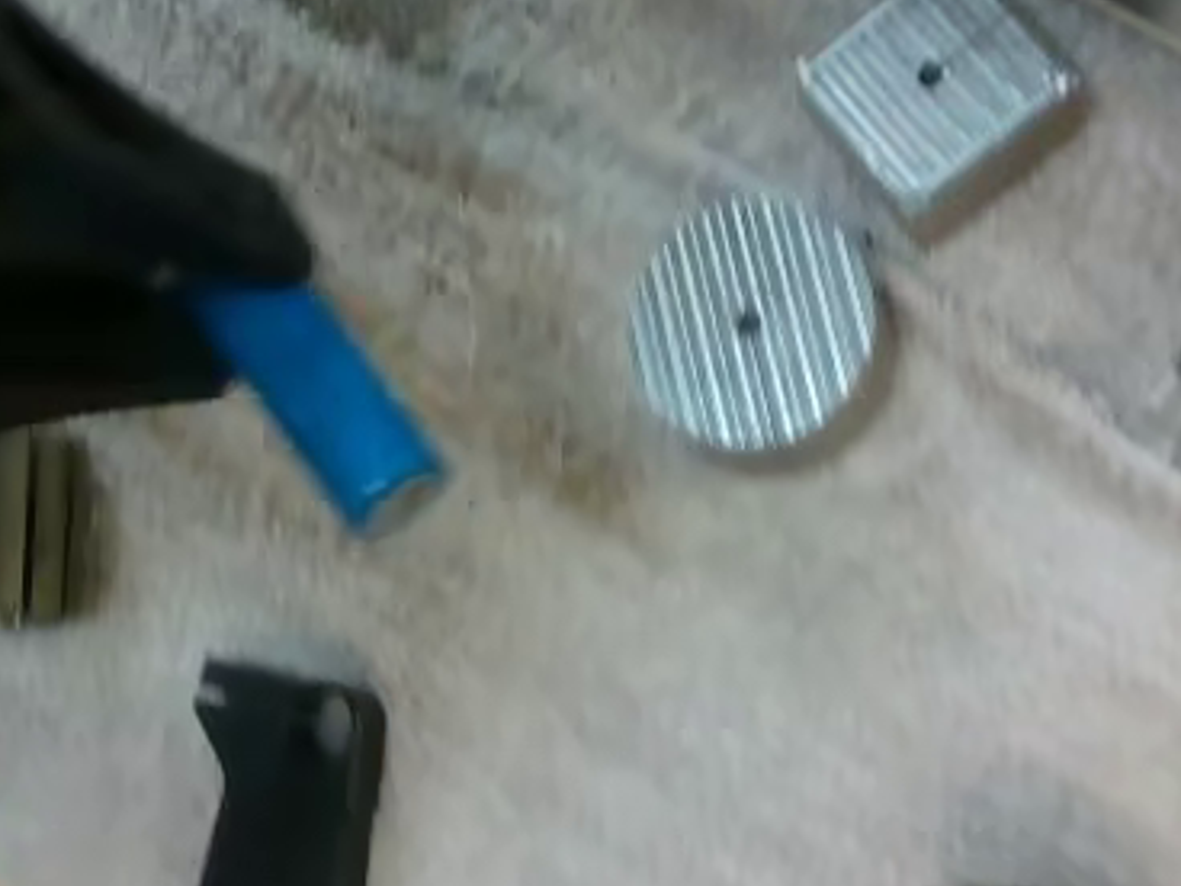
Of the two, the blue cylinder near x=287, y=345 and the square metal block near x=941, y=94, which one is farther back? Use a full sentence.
Out of the blue cylinder near x=287, y=345 and the square metal block near x=941, y=94, the one further from the camera is the square metal block.
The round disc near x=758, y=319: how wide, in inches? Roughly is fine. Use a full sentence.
The round disc near x=758, y=319 has a width of 2 inches.
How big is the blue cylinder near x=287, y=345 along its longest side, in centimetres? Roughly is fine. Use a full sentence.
A ruler laid along the blue cylinder near x=287, y=345 would read about 4 centimetres.
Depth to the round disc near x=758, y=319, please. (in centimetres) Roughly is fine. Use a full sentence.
From the viewpoint of this photo, the round disc near x=758, y=319 is 38 centimetres away.
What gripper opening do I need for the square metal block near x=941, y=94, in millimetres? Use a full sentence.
The square metal block near x=941, y=94 has a width of 39 millimetres.
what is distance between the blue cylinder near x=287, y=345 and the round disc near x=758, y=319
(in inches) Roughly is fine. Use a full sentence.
Between the blue cylinder near x=287, y=345 and the round disc near x=758, y=319, the distance is 5 inches.
